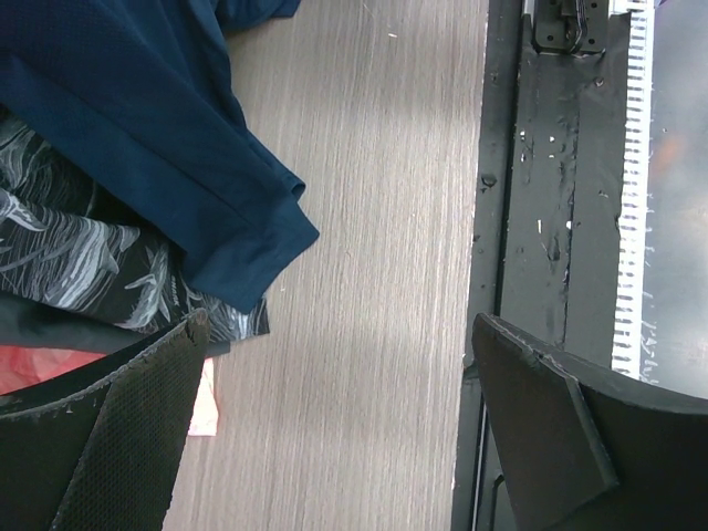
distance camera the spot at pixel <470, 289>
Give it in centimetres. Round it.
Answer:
~42 centimetres
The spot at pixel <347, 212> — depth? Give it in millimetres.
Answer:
~425 millimetres
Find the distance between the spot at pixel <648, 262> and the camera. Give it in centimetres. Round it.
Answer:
~40 centimetres
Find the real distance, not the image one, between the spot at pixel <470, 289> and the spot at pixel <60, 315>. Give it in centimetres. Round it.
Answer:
~33 centimetres
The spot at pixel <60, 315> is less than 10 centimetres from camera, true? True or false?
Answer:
false
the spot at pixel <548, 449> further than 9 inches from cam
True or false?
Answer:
false
